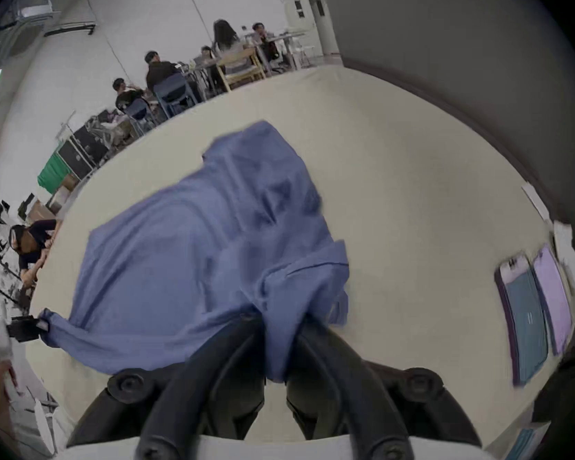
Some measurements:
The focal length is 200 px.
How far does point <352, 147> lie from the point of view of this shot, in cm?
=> 34.2
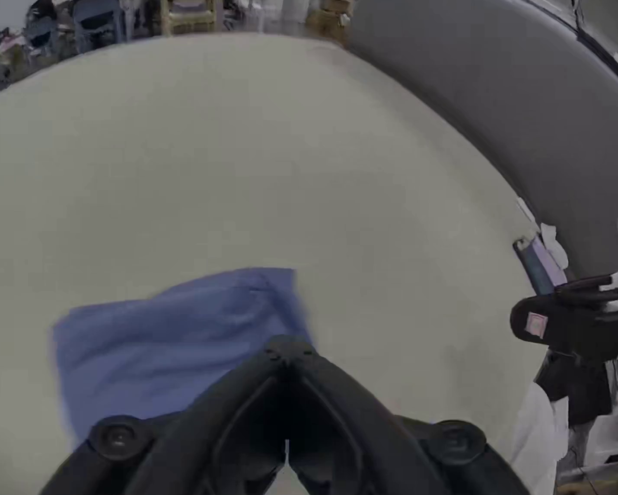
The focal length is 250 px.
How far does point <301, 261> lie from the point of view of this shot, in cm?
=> 26.9
